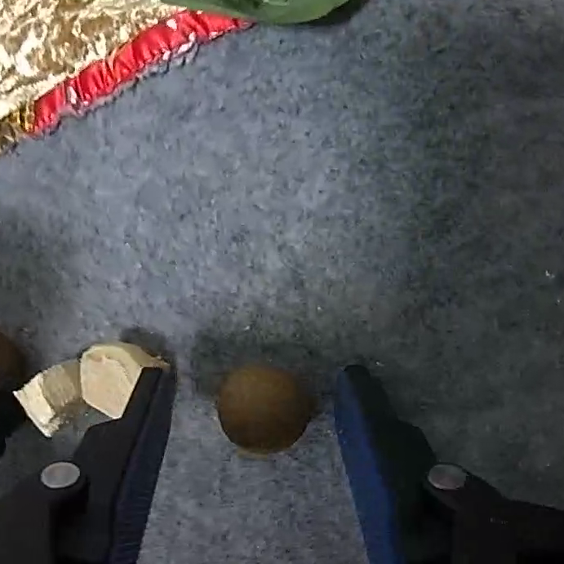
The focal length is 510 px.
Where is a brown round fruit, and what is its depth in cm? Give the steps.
Location: (266, 409)
Edge pixels: (228, 374), (295, 441)
Size in pixels = sqrt((295 - 228)^2 + (441 - 374)^2) = 95 px
True size ≈ 2.2 cm
Depth = focal length * true size / size in pixels = 510 * 2.2 / 95 = 11.8 cm
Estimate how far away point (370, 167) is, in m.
0.116
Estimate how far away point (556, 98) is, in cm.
9.7
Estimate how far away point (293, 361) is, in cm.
12.0
